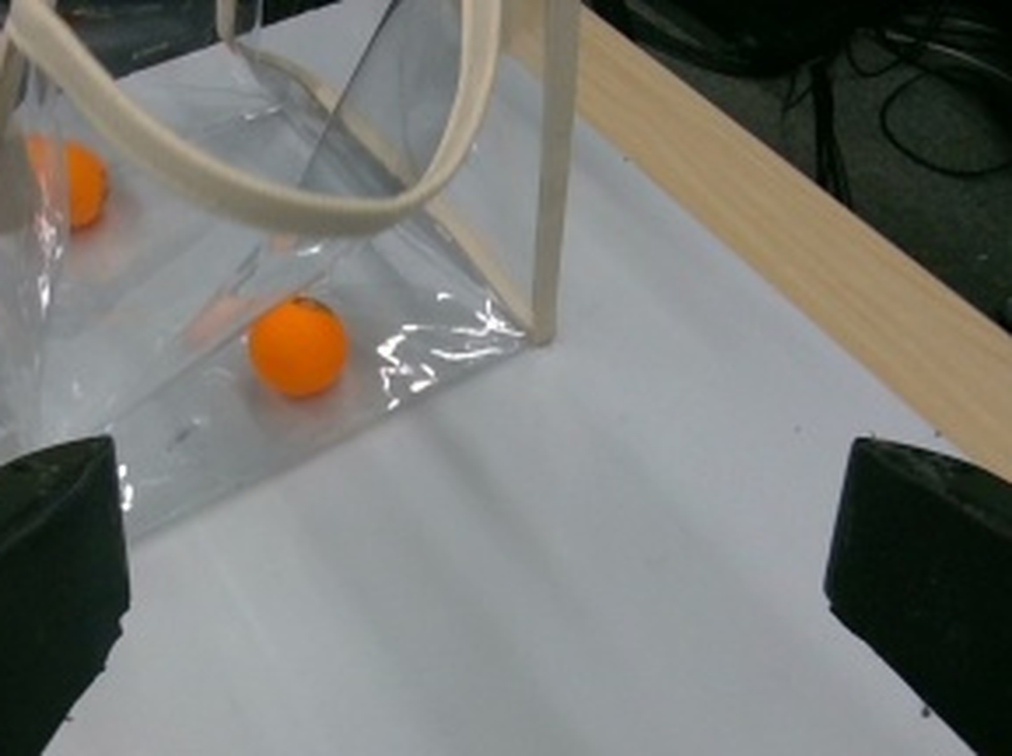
the orange ball at (295, 337) breadth: 3.9 centimeters
